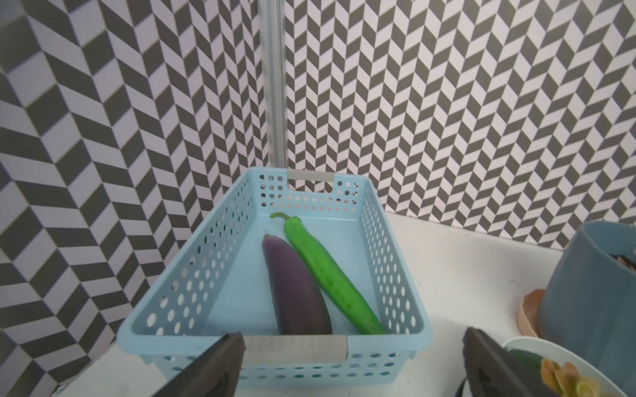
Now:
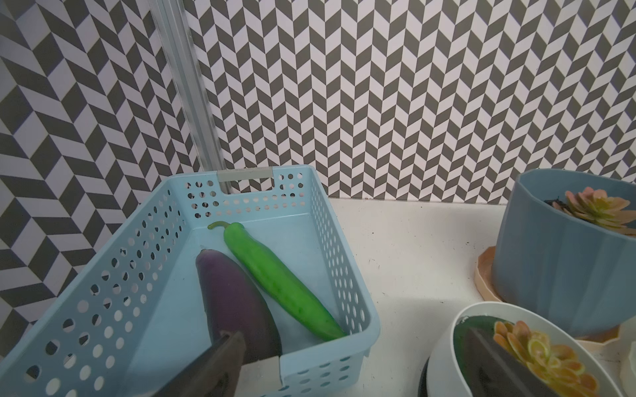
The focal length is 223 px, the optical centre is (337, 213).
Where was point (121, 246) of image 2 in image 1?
[216, 219]
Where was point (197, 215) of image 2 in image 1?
[263, 204]
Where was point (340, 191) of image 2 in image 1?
[386, 204]
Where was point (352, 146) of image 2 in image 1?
[406, 165]
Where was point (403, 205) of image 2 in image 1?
[447, 229]
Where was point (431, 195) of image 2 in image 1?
[478, 225]
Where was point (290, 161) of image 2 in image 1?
[346, 169]
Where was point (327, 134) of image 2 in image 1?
[385, 150]
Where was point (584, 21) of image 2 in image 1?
out of view
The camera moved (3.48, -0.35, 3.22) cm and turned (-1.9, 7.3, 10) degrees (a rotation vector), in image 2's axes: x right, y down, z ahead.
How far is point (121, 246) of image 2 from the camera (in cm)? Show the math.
Match in image 1: (216, 219)
Lens distortion: small
With the camera's turn undone = (216, 219) rotated by (1.9, -7.3, -10) degrees = (179, 237)
Shift in x = 179 − 121 = 58 px
Pixels from centre = 179 − 337 = -158 px
Depth = (focal length × move right − pixels from centre × move ahead) ÷ shift = (223 × 3.48 − (-158) × 3.22) ÷ 58 = (776.04 − (-508.76)) ÷ 58 = 1284.8 ÷ 58 = 22.2 cm
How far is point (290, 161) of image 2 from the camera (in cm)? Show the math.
Match in image 1: (346, 169)
Lens distortion: small
With the camera's turn undone = (346, 169) rotated by (1.9, -7.3, -10) degrees = (309, 163)
Shift in x = 309 − 290 = 19 px
Pixels from centre = 309 − 337 = -28 px
Depth = (focal length × move right − pixels from centre × move ahead) ÷ shift = (223 × 3.48 − (-28) × 3.22) ÷ 19 = (776.04 − (-90.16)) ÷ 19 = 866.2 ÷ 19 = 45.6 cm
